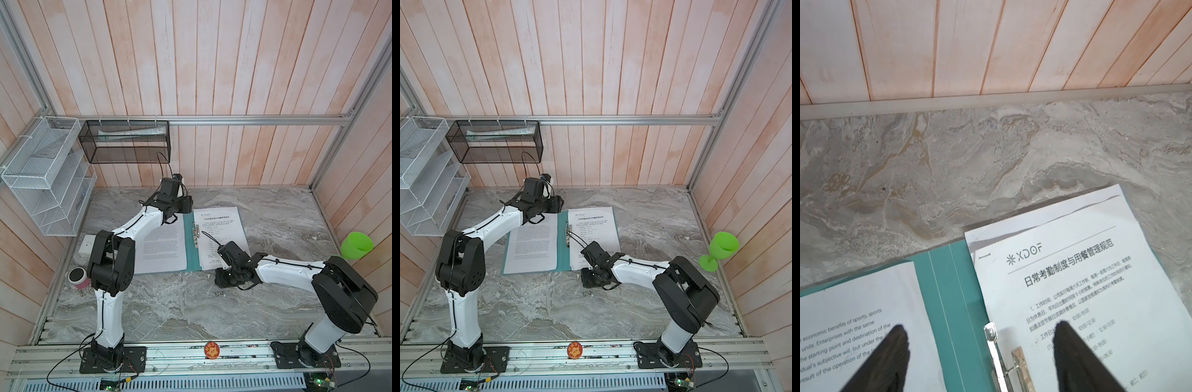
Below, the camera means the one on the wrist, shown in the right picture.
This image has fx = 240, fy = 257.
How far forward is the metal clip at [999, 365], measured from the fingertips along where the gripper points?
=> 64 millimetres ahead.
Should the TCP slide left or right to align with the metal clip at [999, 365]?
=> right
